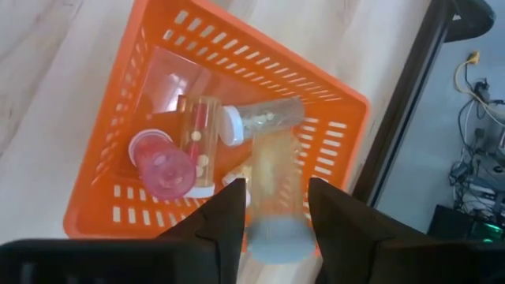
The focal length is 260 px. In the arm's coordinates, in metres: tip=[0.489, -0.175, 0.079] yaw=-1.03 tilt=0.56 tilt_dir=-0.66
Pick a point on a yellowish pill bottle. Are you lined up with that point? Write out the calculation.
Yellowish pill bottle: pixel (273, 177)
Going straight down, the gripper lands at: (273, 184)
Gap right in the image ≈ 0.001 m
Gap up in the image ≈ 0.002 m
Image right, in the arm's axes = (cos(yaw), sin(yaw)) = (cos(-1.03), sin(-1.03)) = (0.515, -0.857)
Image up, in the arm's axes = (-sin(yaw), cos(yaw)) = (0.857, 0.515)
Move = gap right * image right + gap up * image up = 0.001 * (0.515, -0.857) + 0.002 * (0.857, 0.515) = (0.002, 0.000) m
Target = tip + move = (0.489, -0.175) + (0.002, 0.000) = (0.491, -0.175) m
Distance to move = sqrt(0.002^2 + 0.000^2) = 0.002 m
Lined up (within 0.02 m)? 0.002 < 0.02, so yes
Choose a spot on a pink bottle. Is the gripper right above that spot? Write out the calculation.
Pink bottle: pixel (162, 167)
Going straight down, the gripper lands at: (273, 184)
Gap right in the image ≈ -0.040 m
Gap up in the image ≈ 0.005 m
Image right, in the arm's axes = (cos(yaw), sin(yaw)) = (cos(-1.03), sin(-1.03)) = (0.515, -0.857)
Image up, in the arm's axes = (-sin(yaw), cos(yaw)) = (0.857, 0.515)
Move = gap right * image right + gap up * image up = -0.040 * (0.515, -0.857) + 0.005 * (0.857, 0.515) = (-0.016, 0.037) m
Target = tip + move = (0.489, -0.175) + (-0.016, 0.037) = (0.473, -0.138) m
Distance to move = sqrt((-0.016)^2 + 0.037^2) = 0.040 m
Lined up (within 0.02 m)? 0.040 >= 0.02, so no
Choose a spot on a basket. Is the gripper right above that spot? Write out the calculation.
Basket: pixel (331, 118)
Going straight down, the gripper lands at: (273, 184)
Gap right in the image ≈ 0.082 m
Gap up in the image ≈ 0.022 m
Image right, in the arm's axes = (cos(yaw), sin(yaw)) = (cos(-1.03), sin(-1.03)) = (0.515, -0.857)
Image up, in the arm's axes = (-sin(yaw), cos(yaw)) = (0.857, 0.515)
Move = gap right * image right + gap up * image up = 0.082 * (0.515, -0.857) + 0.022 * (0.857, 0.515) = (0.061, -0.059) m
Target = tip + move = (0.489, -0.175) + (0.061, -0.059) = (0.550, -0.234) m
Distance to move = sqrt(0.061^2 + (-0.059)^2) = 0.085 m
Lined up (within 0.02 m)? 0.085 >= 0.02, so no
